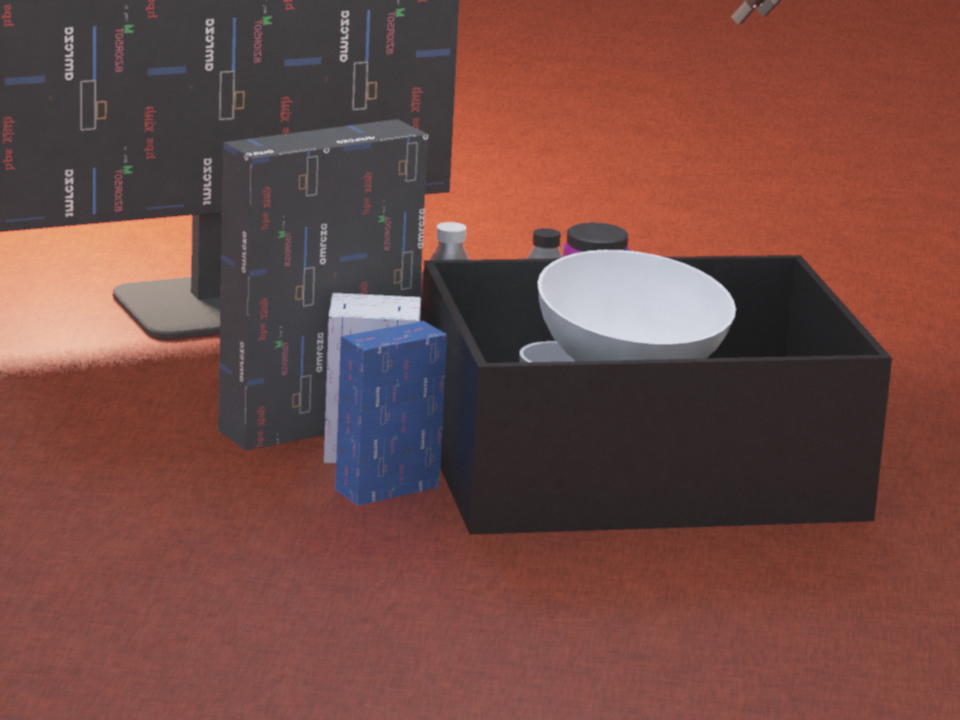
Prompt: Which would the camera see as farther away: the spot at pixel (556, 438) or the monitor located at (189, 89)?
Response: monitor located at (189, 89)

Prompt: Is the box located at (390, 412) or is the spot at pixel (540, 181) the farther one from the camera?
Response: spot at pixel (540, 181)

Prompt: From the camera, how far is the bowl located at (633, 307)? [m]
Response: 2.89

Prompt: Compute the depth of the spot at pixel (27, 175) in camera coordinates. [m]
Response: 3.07

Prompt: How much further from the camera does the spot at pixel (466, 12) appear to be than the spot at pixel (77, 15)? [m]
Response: 1.54

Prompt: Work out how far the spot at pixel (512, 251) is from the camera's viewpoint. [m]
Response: 3.46

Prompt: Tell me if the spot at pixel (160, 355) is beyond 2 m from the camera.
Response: yes

